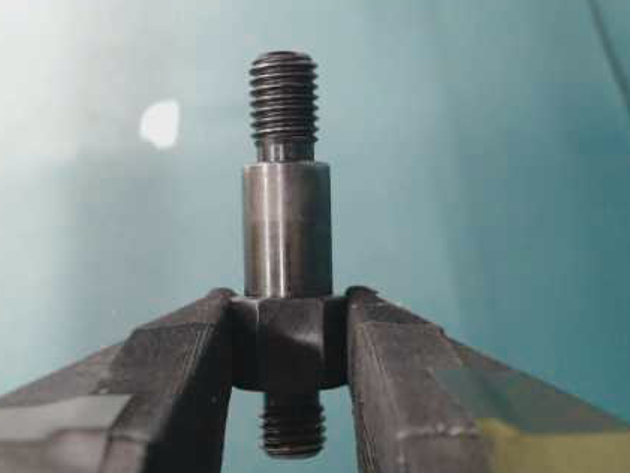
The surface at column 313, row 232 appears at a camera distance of 15.7 centimetres.
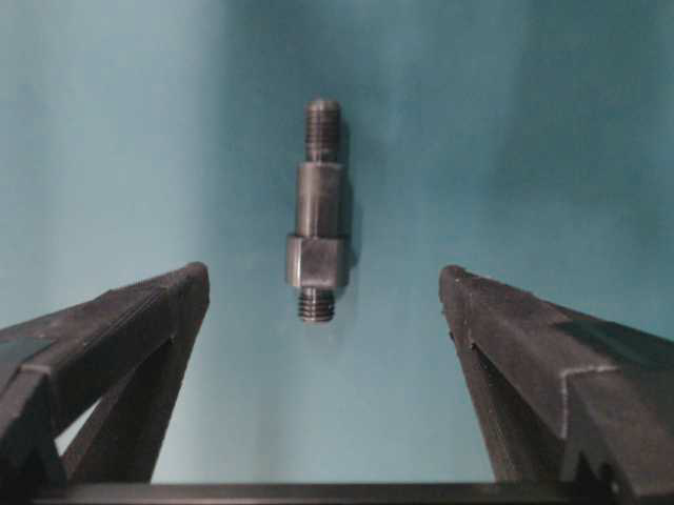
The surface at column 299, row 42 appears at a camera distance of 19.9 centimetres.
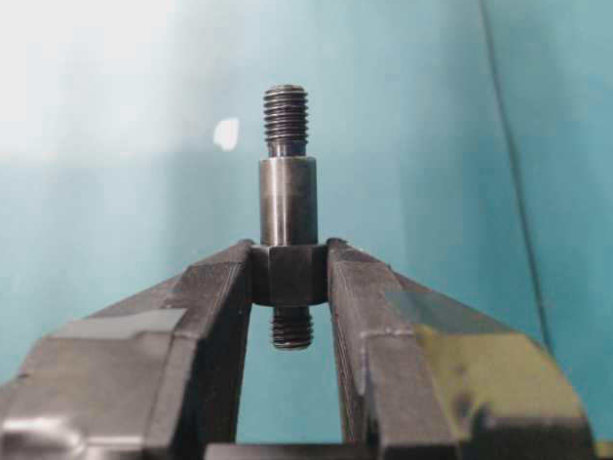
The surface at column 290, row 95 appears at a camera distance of 15.9 centimetres.
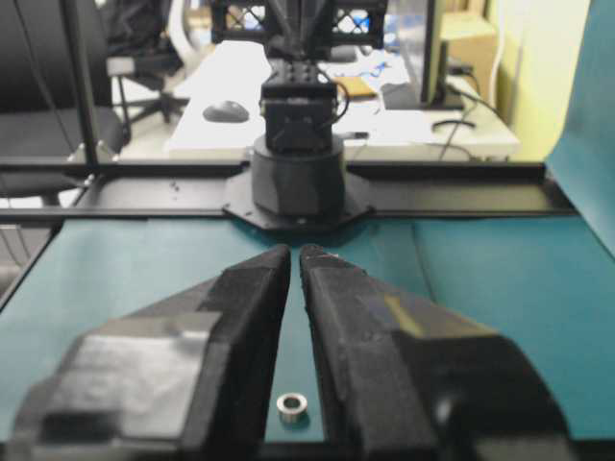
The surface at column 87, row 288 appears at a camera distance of 59.9 centimetres.
